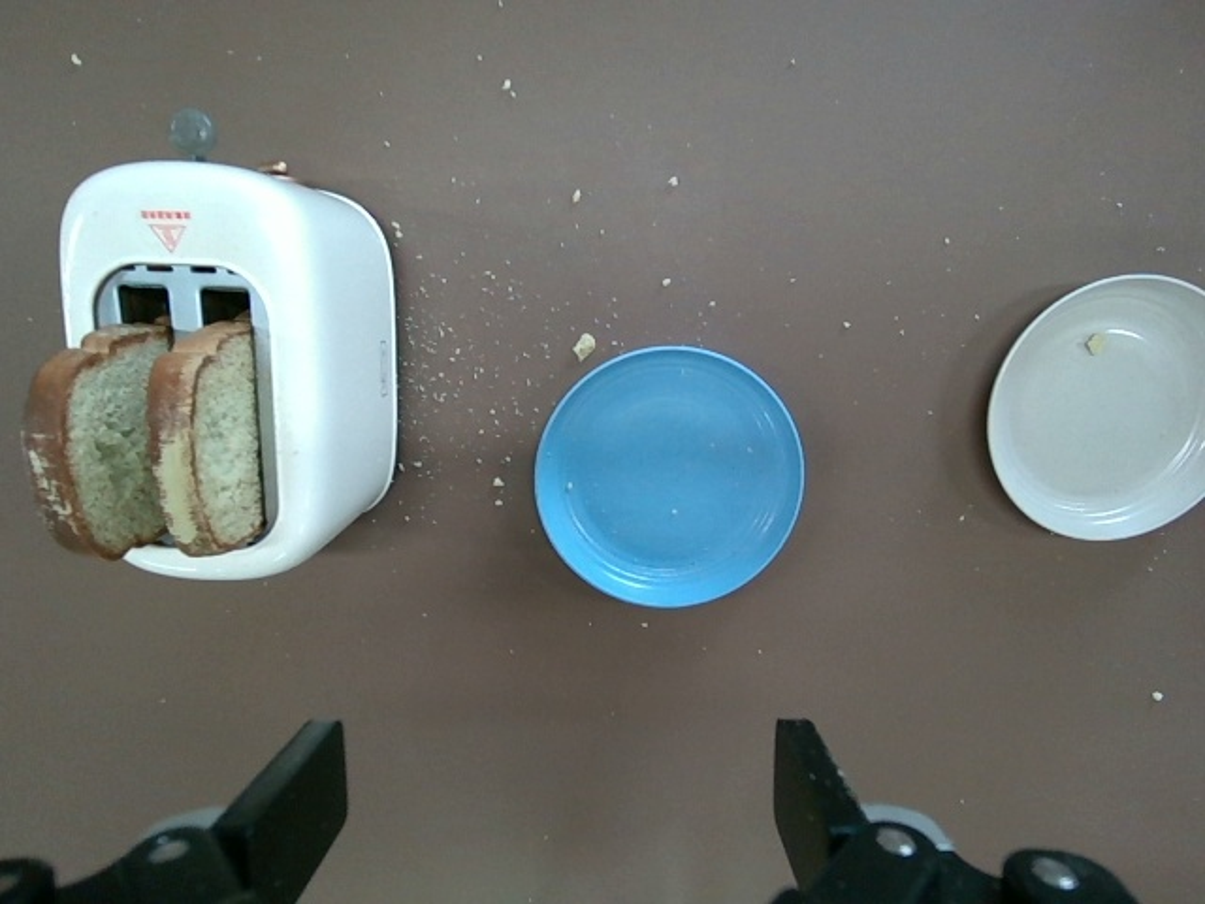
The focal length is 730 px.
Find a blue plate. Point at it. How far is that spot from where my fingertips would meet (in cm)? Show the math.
Where the fingertips would meet: pixel (563, 735), depth ≈ 16.4 cm
Blue plate: pixel (671, 452), depth ≈ 55.1 cm
Ahead = object depth - fingertip depth = 55.1 - 16.4 = 38.7 cm
Right of the fingertips ≈ 5.7 cm
Down from the fingertips ≈ -6.8 cm
Straight-line distance = √(ahead² + right² + down²) = √(38.7² + 5.7² + (-6.8)²) = 39.7 cm
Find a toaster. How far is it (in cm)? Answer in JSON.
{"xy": [191, 243], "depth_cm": 36.1}
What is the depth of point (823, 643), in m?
0.596
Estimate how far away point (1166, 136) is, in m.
0.512
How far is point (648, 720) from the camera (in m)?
0.608
